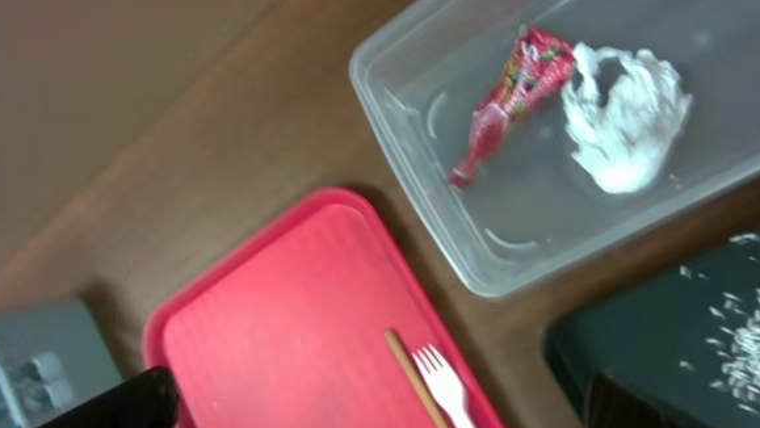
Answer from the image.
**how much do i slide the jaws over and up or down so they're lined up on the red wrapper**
0.118 metres right and 0.049 metres up

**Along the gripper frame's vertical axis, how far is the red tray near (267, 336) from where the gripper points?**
0.194 metres down

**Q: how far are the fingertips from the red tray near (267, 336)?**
Around 0.346 metres

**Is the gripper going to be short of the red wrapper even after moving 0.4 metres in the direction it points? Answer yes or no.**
No

